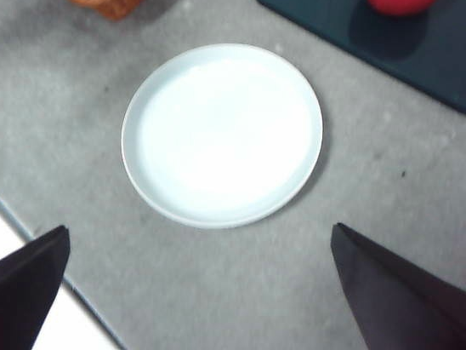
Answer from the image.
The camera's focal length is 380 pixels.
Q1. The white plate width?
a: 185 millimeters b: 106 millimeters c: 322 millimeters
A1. a

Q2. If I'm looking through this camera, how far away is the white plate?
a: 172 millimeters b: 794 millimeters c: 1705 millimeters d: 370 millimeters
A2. d

